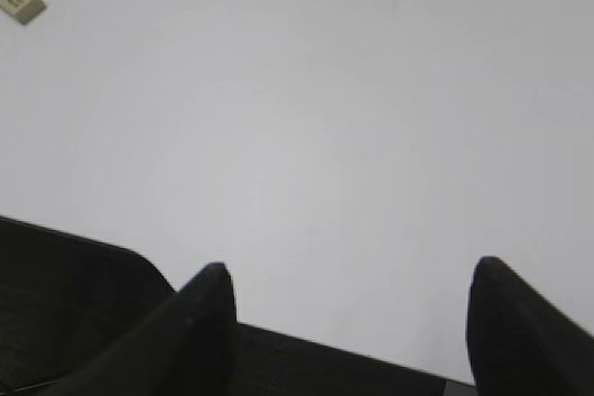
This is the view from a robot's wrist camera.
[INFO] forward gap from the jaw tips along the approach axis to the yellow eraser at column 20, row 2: 29.2 cm
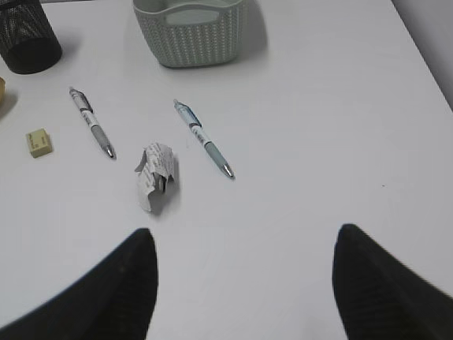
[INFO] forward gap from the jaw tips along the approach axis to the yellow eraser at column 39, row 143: 32.8 cm
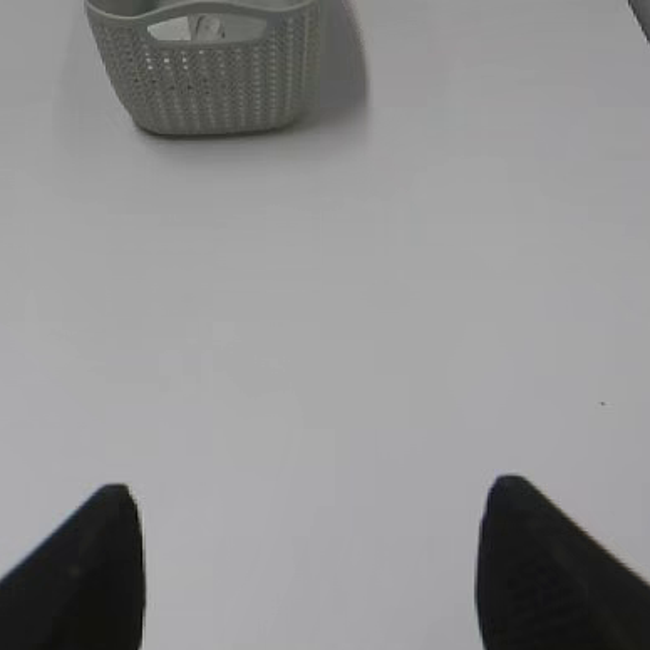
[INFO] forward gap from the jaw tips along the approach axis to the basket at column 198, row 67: 42.1 cm
